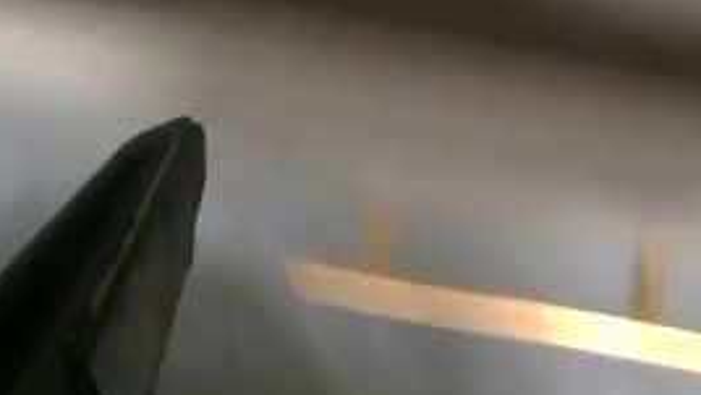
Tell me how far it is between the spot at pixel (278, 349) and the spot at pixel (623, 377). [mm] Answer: 278 mm.
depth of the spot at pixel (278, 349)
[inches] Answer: 28 in.
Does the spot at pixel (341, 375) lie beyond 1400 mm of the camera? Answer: No.
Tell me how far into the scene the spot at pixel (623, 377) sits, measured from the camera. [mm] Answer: 670 mm.
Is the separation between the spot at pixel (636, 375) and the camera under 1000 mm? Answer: Yes.
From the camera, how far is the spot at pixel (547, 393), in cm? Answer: 67 cm.
